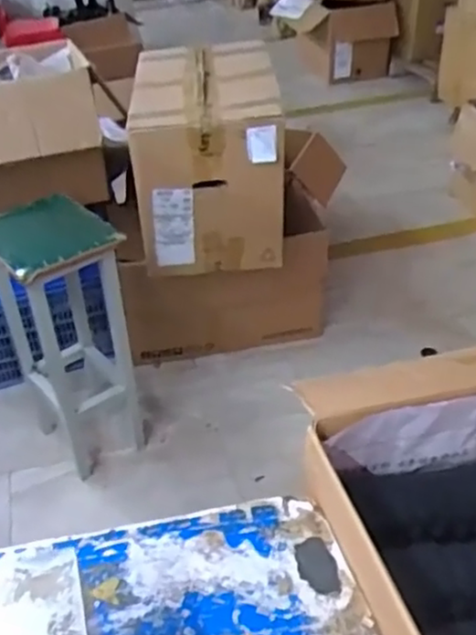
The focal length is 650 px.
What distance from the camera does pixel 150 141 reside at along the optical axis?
1.635 meters

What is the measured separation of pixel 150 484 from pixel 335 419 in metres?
1.095

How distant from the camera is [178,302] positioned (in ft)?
6.921

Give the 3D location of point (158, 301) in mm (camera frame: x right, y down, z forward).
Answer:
(-252, -42, 2072)

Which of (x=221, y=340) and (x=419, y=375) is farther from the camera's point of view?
(x=221, y=340)

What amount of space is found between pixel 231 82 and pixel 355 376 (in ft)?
3.965

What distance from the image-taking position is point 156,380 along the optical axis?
2.126m

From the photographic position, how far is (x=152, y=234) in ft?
5.850

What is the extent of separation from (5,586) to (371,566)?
34.6cm

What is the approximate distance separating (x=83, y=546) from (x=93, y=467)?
1076mm

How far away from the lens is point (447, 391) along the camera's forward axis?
2.640 feet

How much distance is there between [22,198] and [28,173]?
0.264 feet

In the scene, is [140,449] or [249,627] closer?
[249,627]

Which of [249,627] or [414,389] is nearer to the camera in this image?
[249,627]

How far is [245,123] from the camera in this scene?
1646mm

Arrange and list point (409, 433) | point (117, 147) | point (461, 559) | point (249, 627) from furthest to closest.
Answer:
point (117, 147) → point (409, 433) → point (461, 559) → point (249, 627)

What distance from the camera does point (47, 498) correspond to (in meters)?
1.666

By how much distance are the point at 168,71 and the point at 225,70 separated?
159 millimetres

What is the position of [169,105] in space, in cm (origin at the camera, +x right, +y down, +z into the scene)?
(-17.9, -52.3, 175.8)

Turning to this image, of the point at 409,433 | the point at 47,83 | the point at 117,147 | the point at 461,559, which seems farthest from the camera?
the point at 117,147

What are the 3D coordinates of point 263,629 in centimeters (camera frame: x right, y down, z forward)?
(2.6, 31.1, 61.4)

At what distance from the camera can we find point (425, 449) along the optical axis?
83.8cm

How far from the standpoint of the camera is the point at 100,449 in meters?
1.843
